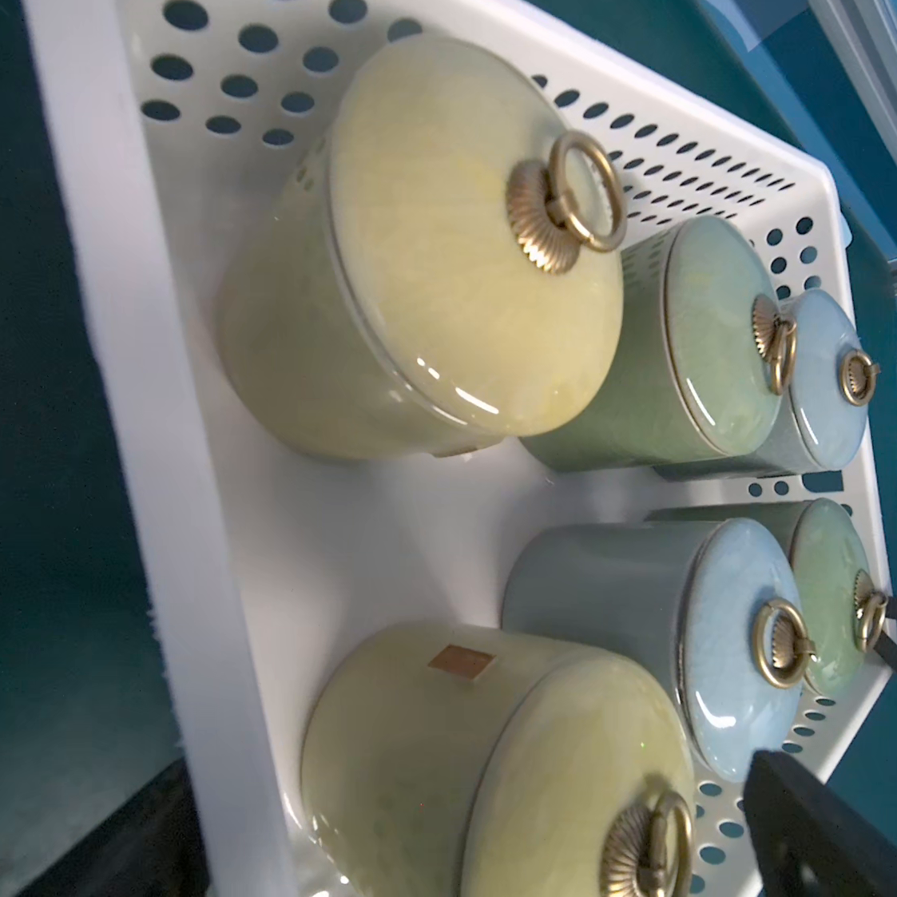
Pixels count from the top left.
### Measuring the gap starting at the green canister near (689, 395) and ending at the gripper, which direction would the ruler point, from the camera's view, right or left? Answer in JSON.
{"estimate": "left"}

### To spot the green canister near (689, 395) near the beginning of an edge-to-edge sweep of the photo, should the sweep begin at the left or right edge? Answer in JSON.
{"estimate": "right"}

